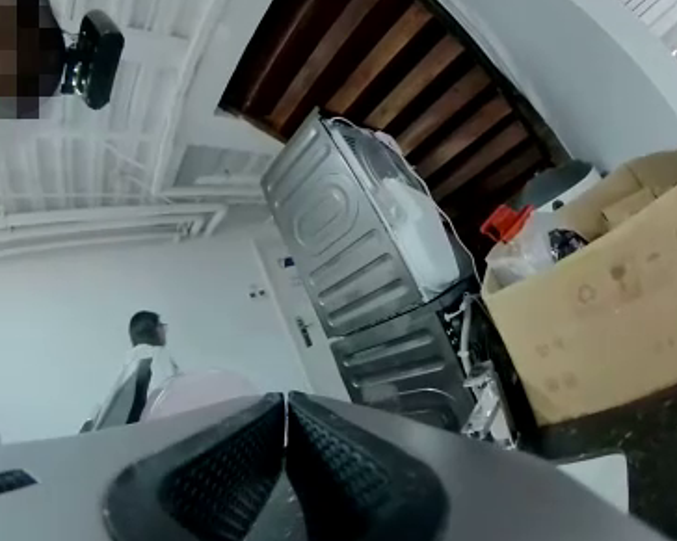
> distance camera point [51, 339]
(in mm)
1373 mm
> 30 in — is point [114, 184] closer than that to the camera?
No
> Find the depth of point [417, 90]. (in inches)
60.7 in
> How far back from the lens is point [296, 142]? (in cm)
110.3 cm
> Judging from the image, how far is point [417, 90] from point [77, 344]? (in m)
2.917 m
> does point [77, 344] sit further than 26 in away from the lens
Yes
